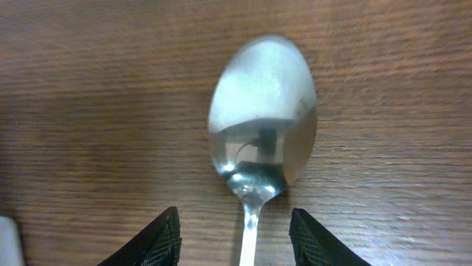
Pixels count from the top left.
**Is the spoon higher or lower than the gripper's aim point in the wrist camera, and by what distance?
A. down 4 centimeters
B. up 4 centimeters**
B

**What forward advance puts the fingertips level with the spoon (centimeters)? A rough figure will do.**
1 centimeter

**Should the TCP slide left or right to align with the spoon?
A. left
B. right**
B

